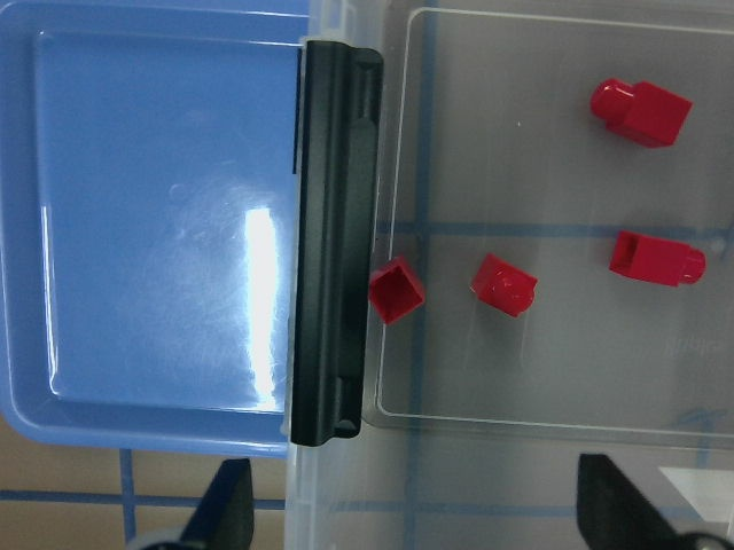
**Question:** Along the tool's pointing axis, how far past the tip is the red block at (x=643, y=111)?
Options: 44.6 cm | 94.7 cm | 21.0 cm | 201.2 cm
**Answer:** 21.0 cm

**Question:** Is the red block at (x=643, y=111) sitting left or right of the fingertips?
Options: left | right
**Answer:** right

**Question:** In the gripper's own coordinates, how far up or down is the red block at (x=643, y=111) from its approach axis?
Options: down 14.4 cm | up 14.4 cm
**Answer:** up 14.4 cm

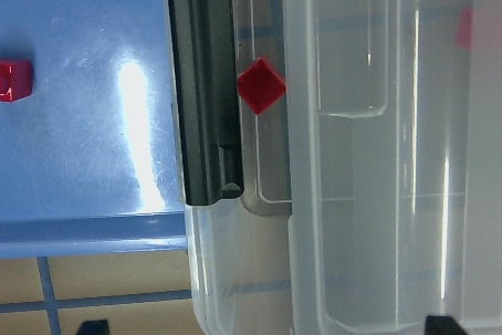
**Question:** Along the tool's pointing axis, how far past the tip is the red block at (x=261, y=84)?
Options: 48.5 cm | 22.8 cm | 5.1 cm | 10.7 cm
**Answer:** 22.8 cm

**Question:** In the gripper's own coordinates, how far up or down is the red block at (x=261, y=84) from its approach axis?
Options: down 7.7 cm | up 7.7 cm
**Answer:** up 7.7 cm

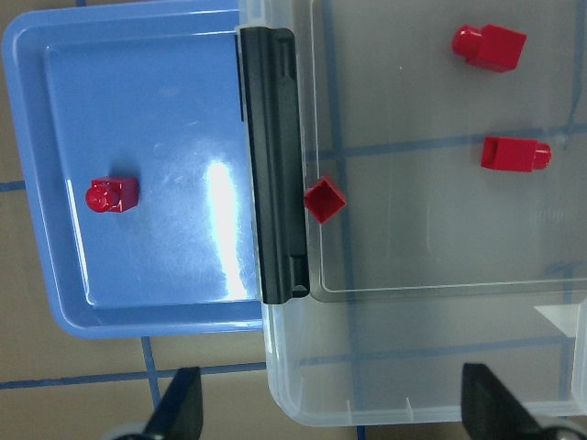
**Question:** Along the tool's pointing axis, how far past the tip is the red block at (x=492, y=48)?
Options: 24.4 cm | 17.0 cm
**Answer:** 24.4 cm

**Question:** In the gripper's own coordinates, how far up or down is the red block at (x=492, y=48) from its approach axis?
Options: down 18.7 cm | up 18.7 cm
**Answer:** up 18.7 cm

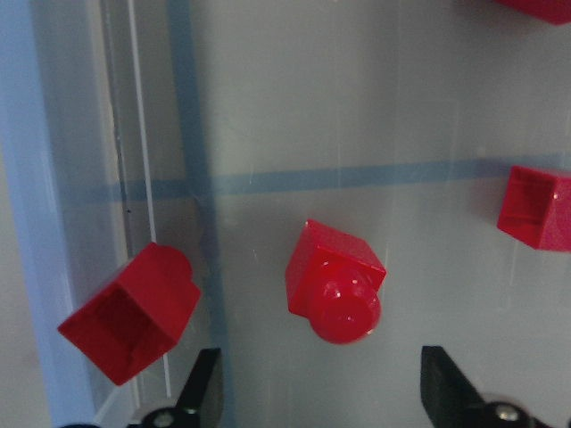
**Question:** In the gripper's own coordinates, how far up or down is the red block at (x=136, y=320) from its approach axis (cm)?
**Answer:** Up 1.8 cm.

